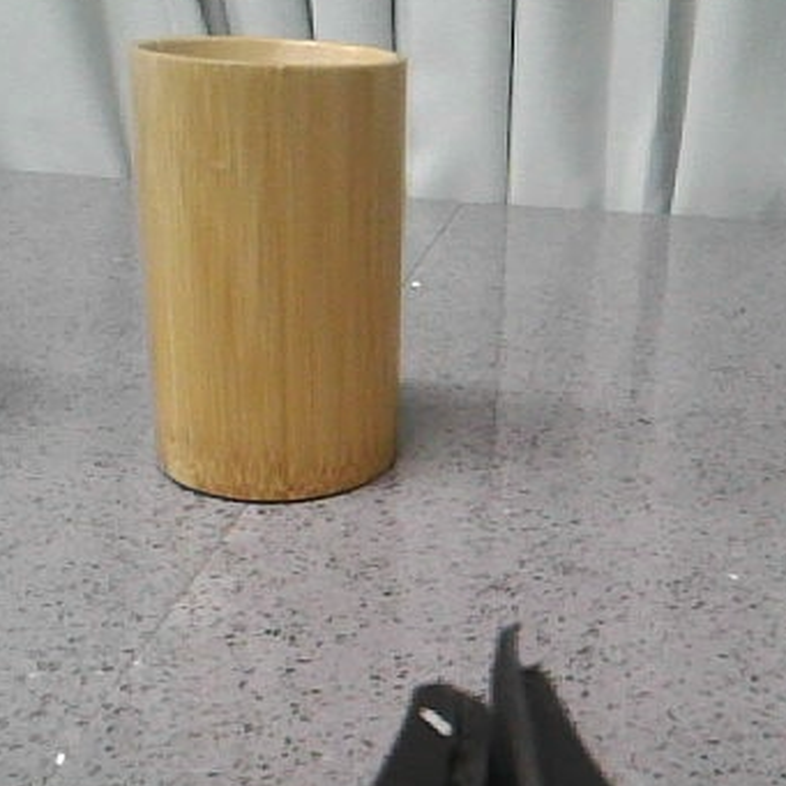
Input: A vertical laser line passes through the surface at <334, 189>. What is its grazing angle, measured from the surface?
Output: 0 deg
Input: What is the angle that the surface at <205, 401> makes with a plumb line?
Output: 2 deg
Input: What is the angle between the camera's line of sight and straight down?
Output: 69 deg
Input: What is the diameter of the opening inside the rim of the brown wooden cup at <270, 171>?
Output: 8 centimetres
